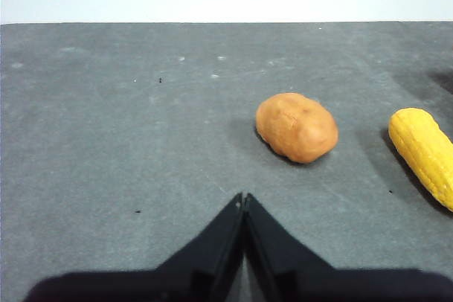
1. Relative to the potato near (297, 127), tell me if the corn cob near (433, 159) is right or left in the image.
Right.
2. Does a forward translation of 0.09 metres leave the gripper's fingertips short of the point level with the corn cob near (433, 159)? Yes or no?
Yes.
